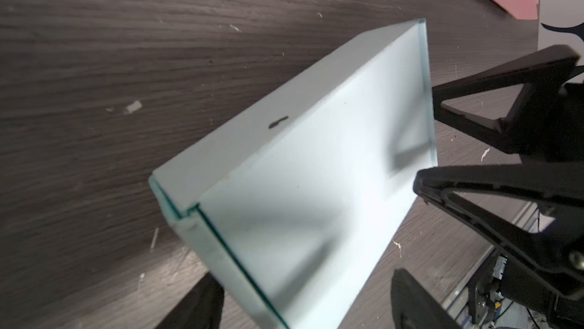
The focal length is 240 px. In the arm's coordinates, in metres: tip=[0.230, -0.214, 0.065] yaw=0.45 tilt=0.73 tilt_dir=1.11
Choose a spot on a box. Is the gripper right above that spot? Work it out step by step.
Box: pixel (310, 182)
Spot straight below the gripper: (301, 285)
Gap right in the image ~ 0.003 m
Gap up in the image ~ 0.039 m
Image right, in the arm's axes = (cos(yaw), sin(yaw)) = (cos(0.45), sin(0.45)) = (0.900, 0.435)
Image up, in the arm's axes = (-sin(yaw), cos(yaw)) = (-0.435, 0.900)
Move = gap right * image right + gap up * image up = 0.003 * (0.900, 0.435) + 0.039 * (-0.435, 0.900) = (-0.014, 0.036) m
New position = tip + move = (0.230, -0.214) + (-0.014, 0.036) = (0.216, -0.178) m
Length of the move = sqrt((-0.014)**2 + 0.036**2) = 0.039 m
Lined up (within 0.02 m)? 0.039 >= 0.02, so no
